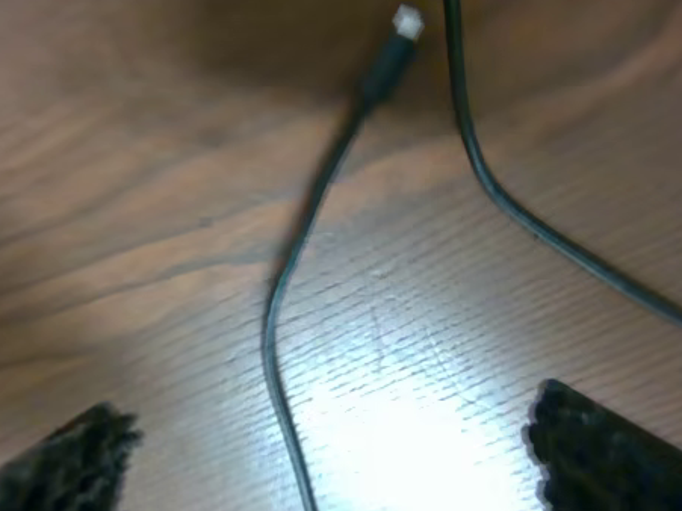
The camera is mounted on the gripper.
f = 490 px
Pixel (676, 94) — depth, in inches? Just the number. 7.0
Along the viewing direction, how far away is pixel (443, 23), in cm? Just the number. 17.3
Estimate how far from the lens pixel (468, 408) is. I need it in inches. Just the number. 8.0
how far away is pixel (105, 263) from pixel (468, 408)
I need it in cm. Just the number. 15.8
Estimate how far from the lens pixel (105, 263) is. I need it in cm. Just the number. 19.1
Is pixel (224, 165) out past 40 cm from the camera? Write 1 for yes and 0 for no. 0
